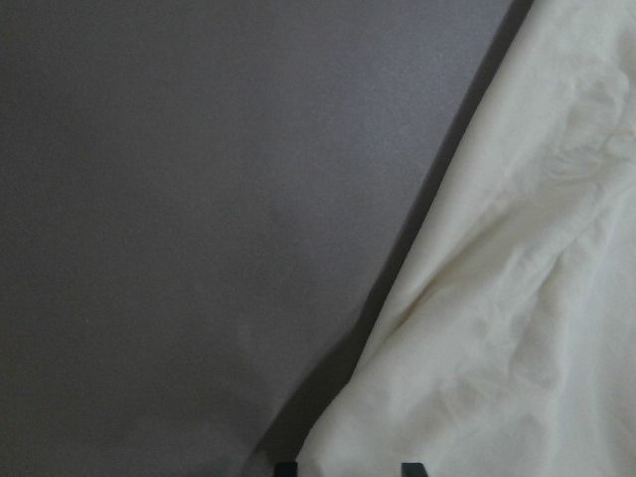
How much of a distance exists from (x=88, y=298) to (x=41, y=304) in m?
0.012

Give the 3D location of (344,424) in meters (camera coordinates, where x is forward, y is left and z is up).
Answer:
(0.160, -0.009, -0.064)

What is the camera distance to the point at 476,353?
184 millimetres

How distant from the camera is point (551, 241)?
0.199 meters

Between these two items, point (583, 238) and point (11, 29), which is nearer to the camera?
point (11, 29)

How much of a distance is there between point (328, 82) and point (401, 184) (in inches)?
1.98

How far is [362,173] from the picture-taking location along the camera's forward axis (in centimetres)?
17.9

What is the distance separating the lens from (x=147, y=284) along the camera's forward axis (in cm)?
14.2

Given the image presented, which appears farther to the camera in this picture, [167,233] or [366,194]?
[366,194]

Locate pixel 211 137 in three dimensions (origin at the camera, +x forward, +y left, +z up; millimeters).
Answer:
(149, 35, 33)

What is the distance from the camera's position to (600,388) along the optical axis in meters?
0.245

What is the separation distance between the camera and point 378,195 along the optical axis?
183 mm

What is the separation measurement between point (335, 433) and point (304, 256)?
2.44 inches

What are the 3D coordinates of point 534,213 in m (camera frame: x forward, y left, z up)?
(0.205, -0.096, 0.013)

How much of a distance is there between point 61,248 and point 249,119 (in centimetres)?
7.0

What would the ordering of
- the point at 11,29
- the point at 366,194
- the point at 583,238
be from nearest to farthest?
1. the point at 11,29
2. the point at 366,194
3. the point at 583,238

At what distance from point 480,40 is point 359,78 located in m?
0.070

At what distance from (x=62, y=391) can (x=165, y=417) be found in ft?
0.104

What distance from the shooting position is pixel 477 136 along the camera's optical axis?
0.200 m

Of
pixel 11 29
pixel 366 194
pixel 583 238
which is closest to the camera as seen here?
pixel 11 29

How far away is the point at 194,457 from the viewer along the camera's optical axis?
152 mm

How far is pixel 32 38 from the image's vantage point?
124 mm
